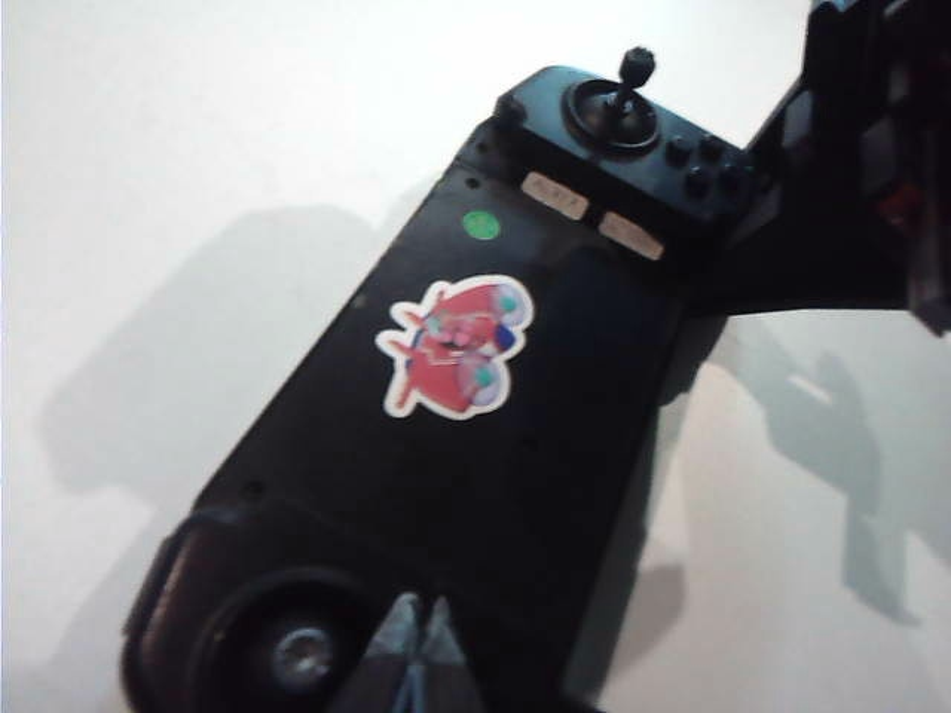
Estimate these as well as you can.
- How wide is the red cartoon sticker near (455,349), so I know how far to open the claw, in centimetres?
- 3.5 centimetres
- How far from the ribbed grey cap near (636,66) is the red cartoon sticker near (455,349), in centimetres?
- 9.5 centimetres
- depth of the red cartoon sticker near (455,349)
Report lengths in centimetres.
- 16.1 centimetres
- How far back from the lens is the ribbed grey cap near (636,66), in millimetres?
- 186 millimetres
